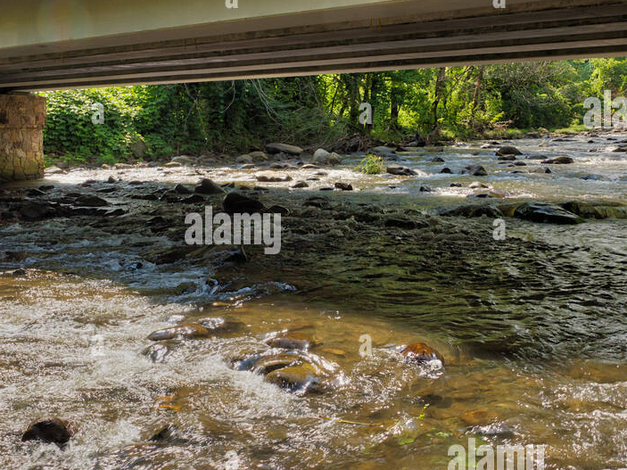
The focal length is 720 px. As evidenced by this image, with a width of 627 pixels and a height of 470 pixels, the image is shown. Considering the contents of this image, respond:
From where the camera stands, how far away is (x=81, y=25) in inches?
411

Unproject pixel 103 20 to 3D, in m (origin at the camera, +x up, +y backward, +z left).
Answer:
(3.06, -10.21, 3.02)

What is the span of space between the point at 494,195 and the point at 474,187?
3.53 ft

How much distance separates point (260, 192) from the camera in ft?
56.5

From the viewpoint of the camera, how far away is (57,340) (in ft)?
19.4

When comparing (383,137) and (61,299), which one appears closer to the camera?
(61,299)

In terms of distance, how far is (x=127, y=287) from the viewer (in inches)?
313

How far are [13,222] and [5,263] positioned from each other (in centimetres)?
422

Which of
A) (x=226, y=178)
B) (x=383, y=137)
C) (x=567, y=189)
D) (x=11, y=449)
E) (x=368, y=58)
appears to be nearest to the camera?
(x=11, y=449)

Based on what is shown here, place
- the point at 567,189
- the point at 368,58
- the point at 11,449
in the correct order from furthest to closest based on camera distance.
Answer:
the point at 567,189 → the point at 368,58 → the point at 11,449

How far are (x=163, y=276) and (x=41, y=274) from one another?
1.59 meters

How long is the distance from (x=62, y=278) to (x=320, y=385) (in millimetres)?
4717

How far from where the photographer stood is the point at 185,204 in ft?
49.5

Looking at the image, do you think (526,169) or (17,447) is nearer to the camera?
(17,447)

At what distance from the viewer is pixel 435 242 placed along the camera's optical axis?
11.0 meters

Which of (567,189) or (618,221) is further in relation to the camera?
(567,189)

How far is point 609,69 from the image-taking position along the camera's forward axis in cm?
6935

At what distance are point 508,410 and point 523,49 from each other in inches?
392

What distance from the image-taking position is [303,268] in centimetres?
897

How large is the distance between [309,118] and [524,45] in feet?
66.8

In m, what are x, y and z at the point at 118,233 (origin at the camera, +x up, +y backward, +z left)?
(0.03, -11.88, 3.30)

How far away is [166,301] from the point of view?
7.25m

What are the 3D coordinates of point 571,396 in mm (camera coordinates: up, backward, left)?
(-1050, -4826, -1651)
